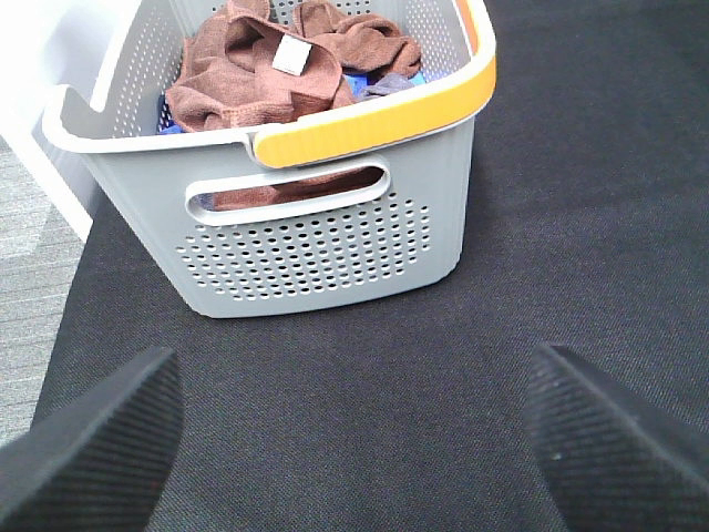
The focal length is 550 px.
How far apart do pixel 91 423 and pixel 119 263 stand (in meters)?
0.447

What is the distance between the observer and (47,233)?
4.956 feet

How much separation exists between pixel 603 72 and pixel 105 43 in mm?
591

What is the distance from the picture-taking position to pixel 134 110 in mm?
444

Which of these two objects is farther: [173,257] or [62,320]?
[62,320]

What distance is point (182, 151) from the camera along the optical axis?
0.294 meters

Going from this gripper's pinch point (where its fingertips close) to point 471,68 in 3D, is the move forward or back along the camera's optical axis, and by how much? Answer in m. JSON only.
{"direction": "forward", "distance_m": 0.175}

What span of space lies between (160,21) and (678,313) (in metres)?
0.511

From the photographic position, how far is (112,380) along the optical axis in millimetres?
99

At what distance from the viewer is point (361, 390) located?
38.9 centimetres

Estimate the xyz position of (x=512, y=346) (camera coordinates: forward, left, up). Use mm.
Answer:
(397, -116, -76)

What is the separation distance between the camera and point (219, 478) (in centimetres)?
36.2

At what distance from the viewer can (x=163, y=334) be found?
0.441 meters

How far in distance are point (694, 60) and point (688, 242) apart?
0.846ft

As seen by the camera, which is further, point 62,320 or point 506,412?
point 62,320

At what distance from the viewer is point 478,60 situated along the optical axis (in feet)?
0.981

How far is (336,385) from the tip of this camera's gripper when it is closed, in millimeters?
283

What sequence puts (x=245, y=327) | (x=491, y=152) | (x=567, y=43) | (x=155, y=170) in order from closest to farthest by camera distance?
(x=155, y=170)
(x=245, y=327)
(x=491, y=152)
(x=567, y=43)

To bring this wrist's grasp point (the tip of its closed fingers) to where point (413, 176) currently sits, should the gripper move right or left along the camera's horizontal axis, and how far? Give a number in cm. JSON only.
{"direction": "right", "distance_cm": 3.8}

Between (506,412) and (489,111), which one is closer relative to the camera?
(506,412)

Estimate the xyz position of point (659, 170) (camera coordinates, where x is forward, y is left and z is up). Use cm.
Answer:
(48.7, -27.1, 6.3)

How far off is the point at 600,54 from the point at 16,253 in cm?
148.1

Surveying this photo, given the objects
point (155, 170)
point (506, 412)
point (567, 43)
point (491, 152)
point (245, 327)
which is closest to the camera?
point (155, 170)

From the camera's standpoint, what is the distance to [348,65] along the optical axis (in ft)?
1.781

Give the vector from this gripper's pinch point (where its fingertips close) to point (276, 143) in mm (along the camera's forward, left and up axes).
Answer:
(163, 39, 83)

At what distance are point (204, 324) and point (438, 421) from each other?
0.199 meters

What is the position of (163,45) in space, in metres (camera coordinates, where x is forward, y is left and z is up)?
(0.531, 0.182, 0.188)
